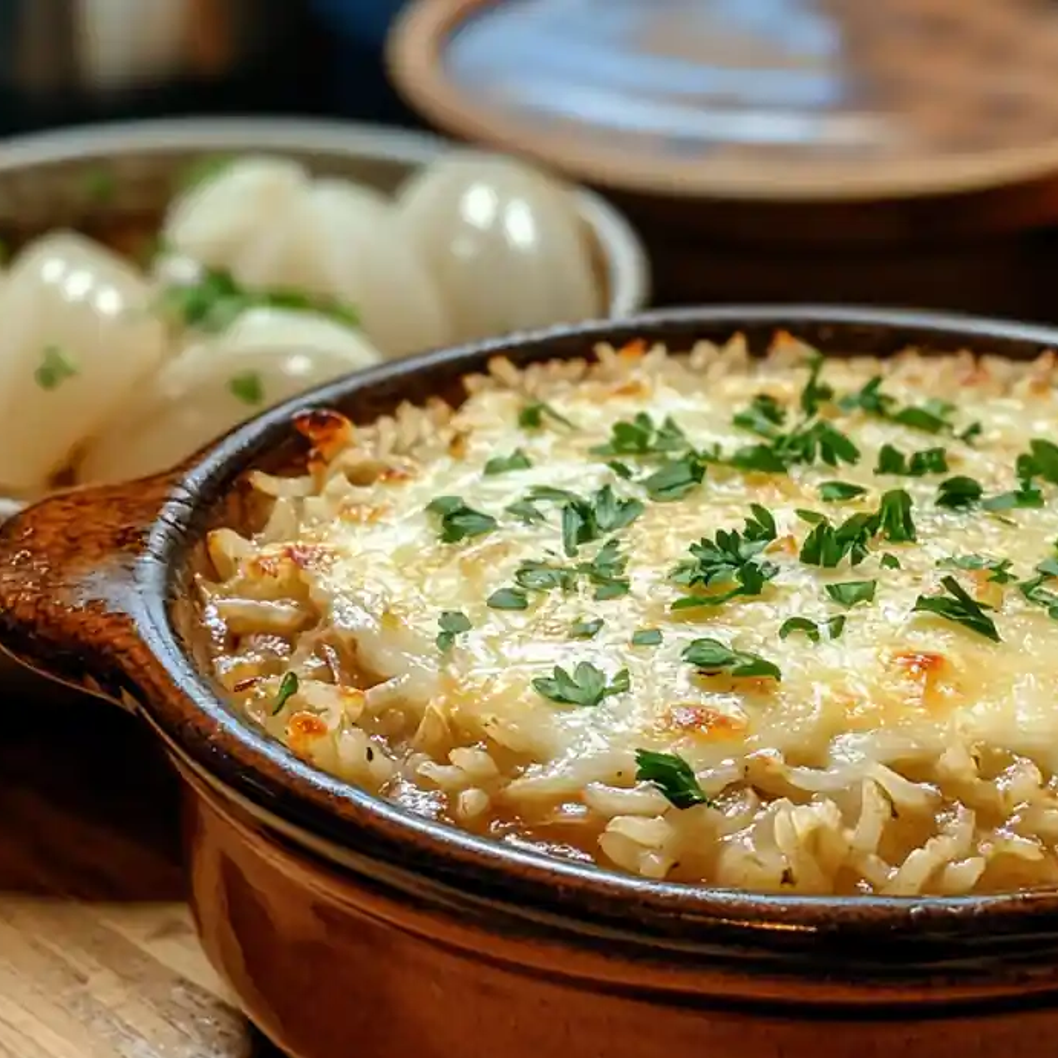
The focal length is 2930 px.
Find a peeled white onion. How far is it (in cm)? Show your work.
Position in the image: (224, 388)
Opposite edges: (77, 472), (342, 325)
Size in pixels = √((342 - 77)² + (472 - 325)²) = 303 px
Real size ≈ 4.7 cm
Distance from the camera = focal length · real size / size in pixels = 2930 · 4.7 / 303 = 45.4 cm
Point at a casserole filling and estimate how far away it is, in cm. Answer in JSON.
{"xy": [833, 623], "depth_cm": 36.6}
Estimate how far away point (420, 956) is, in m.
0.336
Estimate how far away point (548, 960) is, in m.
0.323
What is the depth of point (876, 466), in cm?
41.4
